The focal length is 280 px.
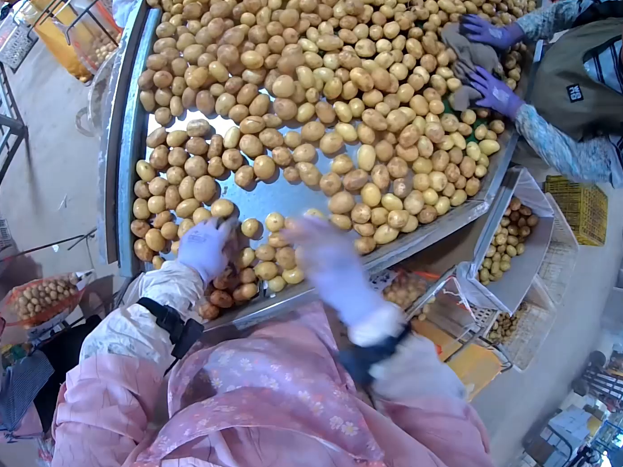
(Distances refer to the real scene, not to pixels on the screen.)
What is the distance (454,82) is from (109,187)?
0.785 meters

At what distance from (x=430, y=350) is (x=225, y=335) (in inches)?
16.23

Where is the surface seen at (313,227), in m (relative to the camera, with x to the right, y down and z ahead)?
(0.004, -0.009, 0.435)

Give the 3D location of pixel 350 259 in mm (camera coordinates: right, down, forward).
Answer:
(59, 40, 415)

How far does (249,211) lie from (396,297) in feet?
2.206

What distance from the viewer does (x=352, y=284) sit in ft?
1.326

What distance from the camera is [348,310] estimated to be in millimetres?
399

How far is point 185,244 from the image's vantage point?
0.444 m

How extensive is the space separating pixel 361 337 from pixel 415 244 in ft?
0.757

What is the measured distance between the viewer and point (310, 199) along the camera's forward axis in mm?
555

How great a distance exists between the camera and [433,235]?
522 millimetres

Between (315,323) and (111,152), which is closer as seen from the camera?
(111,152)

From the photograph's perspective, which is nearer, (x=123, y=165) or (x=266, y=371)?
(x=266, y=371)

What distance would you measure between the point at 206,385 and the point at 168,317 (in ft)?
0.420

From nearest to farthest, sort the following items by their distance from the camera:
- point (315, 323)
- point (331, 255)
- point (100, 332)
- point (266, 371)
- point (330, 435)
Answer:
point (330, 435) < point (100, 332) < point (266, 371) < point (331, 255) < point (315, 323)

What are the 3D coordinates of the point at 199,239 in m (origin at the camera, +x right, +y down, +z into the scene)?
(-0.187, 0.011, 0.439)

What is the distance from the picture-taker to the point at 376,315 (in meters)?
0.381

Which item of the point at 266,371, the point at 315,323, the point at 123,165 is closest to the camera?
the point at 266,371

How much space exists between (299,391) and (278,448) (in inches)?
3.69

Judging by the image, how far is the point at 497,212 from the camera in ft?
2.316

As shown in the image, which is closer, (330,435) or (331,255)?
(330,435)

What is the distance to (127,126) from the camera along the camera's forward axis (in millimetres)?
457

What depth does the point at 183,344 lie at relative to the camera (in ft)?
1.179
